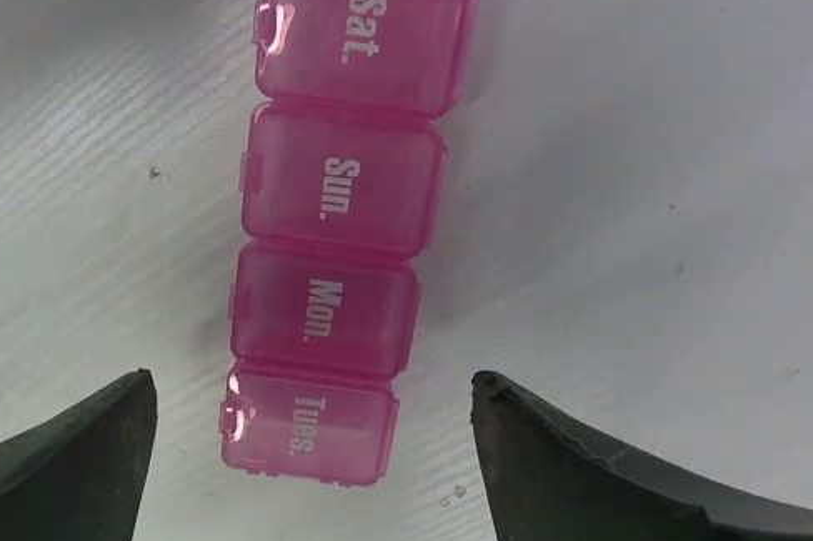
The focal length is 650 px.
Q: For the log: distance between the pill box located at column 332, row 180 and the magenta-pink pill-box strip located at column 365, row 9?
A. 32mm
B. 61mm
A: A. 32mm
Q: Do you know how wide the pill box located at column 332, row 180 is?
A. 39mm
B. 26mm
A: B. 26mm
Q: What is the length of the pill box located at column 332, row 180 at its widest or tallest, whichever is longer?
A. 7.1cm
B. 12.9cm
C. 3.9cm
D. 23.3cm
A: C. 3.9cm
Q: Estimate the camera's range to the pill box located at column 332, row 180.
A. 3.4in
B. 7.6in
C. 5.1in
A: C. 5.1in
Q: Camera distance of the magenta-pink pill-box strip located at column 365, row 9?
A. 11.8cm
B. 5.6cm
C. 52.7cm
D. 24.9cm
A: A. 11.8cm
